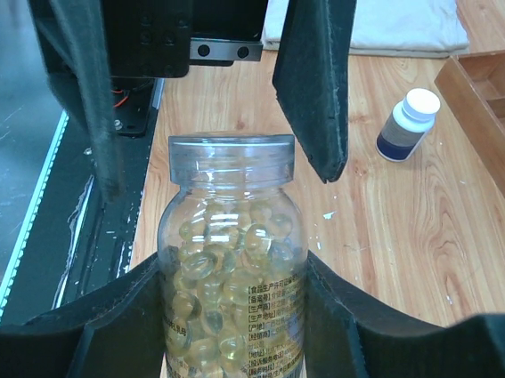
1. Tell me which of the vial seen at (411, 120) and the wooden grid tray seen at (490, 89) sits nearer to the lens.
the vial
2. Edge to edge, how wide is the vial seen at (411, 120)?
48 mm
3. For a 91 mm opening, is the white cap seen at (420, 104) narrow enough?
yes
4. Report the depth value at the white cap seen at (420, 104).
391 mm
